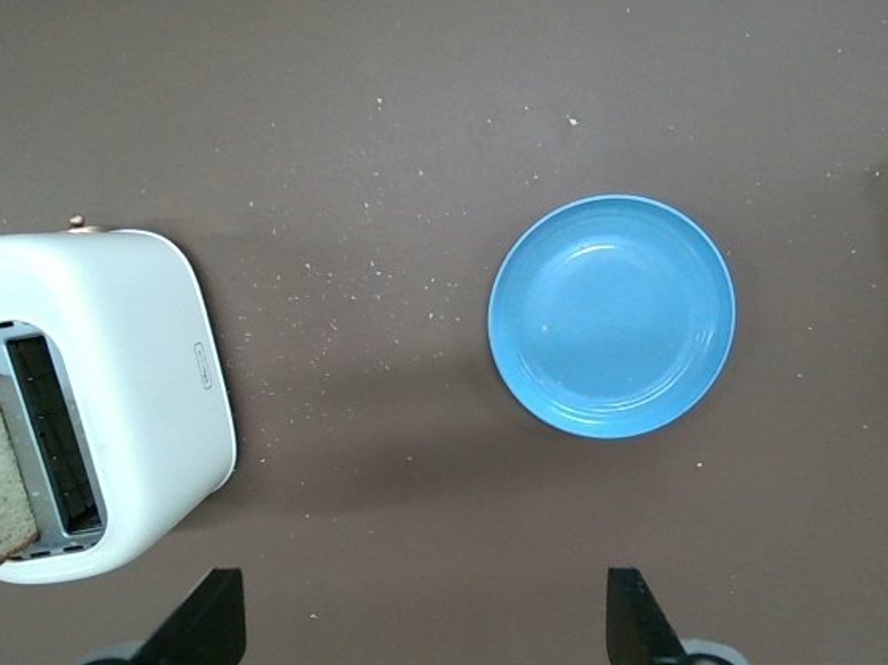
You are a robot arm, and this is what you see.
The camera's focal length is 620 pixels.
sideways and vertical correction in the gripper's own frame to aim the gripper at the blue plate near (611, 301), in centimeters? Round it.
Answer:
Right by 13 centimeters / up by 7 centimeters.
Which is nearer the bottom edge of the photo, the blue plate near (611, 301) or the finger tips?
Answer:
The finger tips.
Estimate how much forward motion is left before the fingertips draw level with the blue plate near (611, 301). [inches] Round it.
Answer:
14 inches.
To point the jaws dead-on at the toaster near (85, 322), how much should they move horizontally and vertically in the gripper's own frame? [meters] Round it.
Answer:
Left by 0.22 meters / up by 0.06 meters.
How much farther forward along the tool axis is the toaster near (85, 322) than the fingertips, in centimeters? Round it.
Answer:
21 centimeters.
